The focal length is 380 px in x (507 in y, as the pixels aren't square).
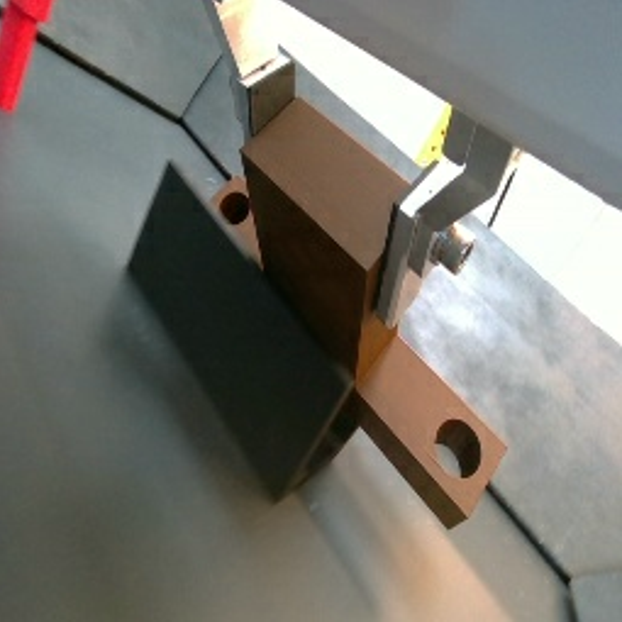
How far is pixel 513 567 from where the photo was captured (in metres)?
0.255

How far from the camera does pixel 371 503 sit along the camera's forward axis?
0.195m

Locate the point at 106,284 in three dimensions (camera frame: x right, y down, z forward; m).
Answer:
(-0.095, -0.009, 0.173)

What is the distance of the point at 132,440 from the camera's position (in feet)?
0.413

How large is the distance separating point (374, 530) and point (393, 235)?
0.386ft

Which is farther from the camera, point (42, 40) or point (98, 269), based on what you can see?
point (42, 40)

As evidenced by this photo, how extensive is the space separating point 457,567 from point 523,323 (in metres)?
0.247

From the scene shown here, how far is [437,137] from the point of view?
0.522m

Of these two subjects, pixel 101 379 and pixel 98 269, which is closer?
pixel 101 379

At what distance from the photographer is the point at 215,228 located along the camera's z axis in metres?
0.166

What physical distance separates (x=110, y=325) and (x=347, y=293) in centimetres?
10.0

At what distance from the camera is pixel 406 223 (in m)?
0.105

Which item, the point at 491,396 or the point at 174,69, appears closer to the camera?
the point at 491,396

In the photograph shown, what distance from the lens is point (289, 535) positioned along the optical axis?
0.143 m

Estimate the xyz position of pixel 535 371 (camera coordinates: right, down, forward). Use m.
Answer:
(0.215, 0.044, 0.369)

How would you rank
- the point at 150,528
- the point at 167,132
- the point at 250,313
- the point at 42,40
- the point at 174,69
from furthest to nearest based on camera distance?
the point at 174,69 > the point at 167,132 > the point at 42,40 > the point at 250,313 > the point at 150,528

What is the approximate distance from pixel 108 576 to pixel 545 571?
312mm

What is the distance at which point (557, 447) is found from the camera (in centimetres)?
33.8

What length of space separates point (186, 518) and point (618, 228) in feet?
1.772

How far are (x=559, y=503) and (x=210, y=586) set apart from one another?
320 mm

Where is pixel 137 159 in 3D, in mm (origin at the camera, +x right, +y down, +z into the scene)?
(-143, -94, 311)

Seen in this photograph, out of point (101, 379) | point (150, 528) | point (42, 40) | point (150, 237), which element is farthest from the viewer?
point (42, 40)

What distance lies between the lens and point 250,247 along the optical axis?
8.28 inches
